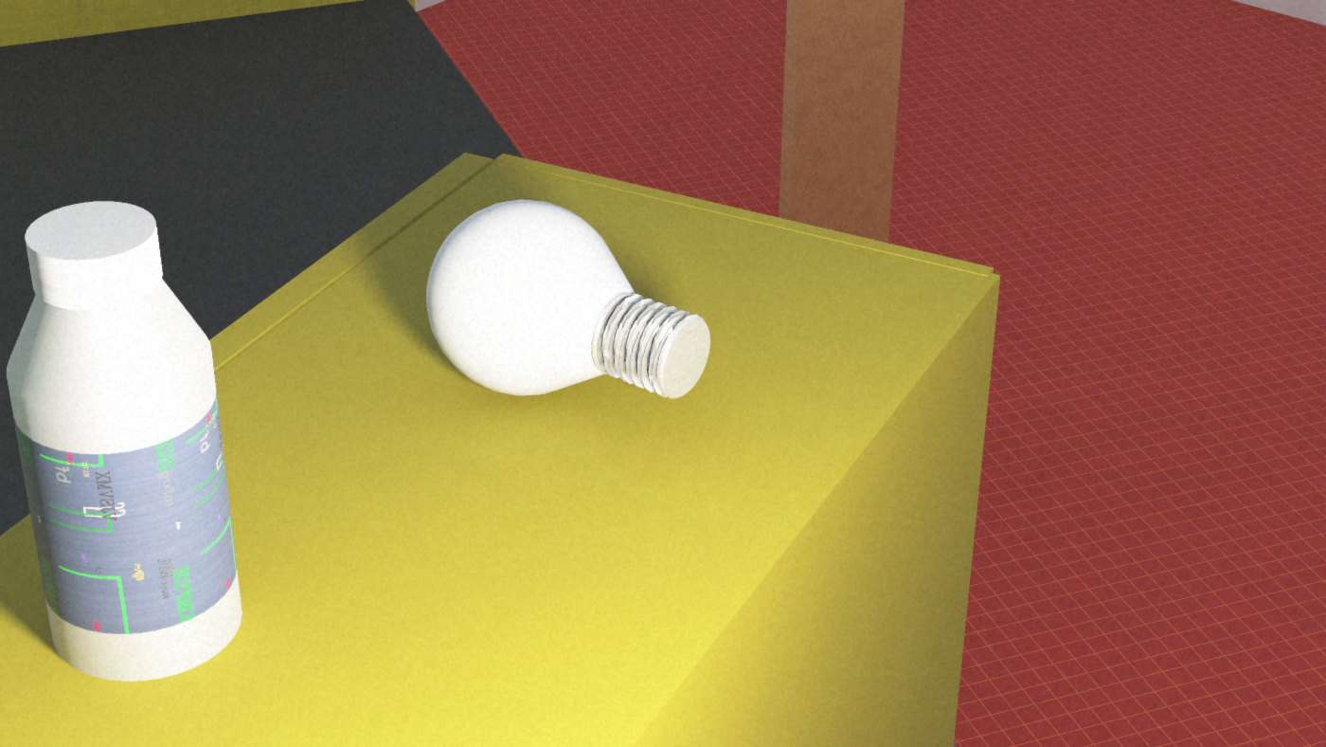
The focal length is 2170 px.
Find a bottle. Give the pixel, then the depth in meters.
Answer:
(121,451), 0.514 meters

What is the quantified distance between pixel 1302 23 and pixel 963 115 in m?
0.805

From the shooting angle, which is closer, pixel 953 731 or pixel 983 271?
pixel 983 271

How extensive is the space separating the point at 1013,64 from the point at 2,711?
3.505 m

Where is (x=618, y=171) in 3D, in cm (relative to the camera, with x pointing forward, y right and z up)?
(351.3, -7.1, 32.7)

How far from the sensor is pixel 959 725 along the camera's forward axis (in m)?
2.353

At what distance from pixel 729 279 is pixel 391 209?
0.129 m

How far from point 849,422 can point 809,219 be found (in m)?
1.990

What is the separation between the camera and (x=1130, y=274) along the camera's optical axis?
10.589ft

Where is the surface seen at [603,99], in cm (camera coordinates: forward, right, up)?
(375.4, -10.2, 47.3)

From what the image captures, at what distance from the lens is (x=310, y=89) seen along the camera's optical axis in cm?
204.4

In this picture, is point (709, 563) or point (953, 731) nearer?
point (709, 563)

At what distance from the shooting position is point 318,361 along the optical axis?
0.683 meters

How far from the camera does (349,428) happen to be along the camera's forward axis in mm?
651

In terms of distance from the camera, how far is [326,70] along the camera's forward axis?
6.831 ft

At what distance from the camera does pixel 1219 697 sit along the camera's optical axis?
239.7 centimetres

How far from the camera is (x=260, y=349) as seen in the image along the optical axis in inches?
27.15

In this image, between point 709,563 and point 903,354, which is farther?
point 903,354
